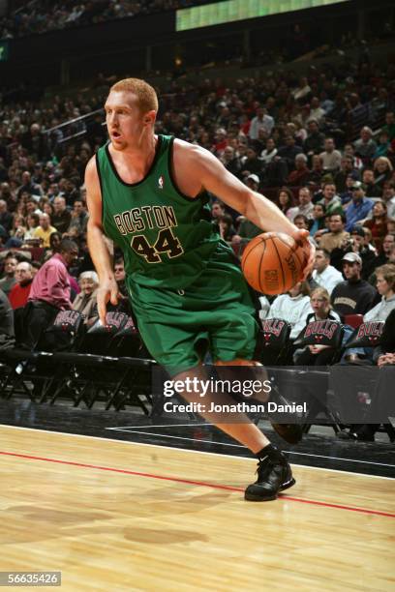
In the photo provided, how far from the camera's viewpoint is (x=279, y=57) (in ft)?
65.8

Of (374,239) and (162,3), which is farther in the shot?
(162,3)

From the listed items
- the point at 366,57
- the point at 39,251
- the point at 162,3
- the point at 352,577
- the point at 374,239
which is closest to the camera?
the point at 352,577

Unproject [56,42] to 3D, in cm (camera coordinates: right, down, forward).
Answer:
(-356, -642, 2356)

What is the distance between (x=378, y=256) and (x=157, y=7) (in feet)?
46.8

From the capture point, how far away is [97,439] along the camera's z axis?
647cm

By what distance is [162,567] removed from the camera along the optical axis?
10.1 feet

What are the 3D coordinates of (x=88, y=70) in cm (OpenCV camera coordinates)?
(-314, -651, 2684)

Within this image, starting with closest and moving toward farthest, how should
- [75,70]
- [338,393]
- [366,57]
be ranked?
[338,393] → [366,57] → [75,70]

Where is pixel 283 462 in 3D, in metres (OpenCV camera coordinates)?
(0.41, 0.81, 4.50)

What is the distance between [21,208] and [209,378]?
36.5 feet

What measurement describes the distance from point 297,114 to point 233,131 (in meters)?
1.17

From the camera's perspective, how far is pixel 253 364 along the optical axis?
14.9 ft

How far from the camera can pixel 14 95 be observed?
26609 millimetres

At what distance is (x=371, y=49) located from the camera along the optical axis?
59.9 ft

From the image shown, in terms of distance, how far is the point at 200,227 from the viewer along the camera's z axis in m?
4.27

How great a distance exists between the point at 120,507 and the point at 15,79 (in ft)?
82.5

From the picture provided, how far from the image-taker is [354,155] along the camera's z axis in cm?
1327

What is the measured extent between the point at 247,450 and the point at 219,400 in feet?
6.25

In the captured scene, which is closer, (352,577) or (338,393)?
(352,577)

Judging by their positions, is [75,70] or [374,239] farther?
[75,70]

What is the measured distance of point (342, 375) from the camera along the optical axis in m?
7.26

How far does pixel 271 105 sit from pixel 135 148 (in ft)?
42.5
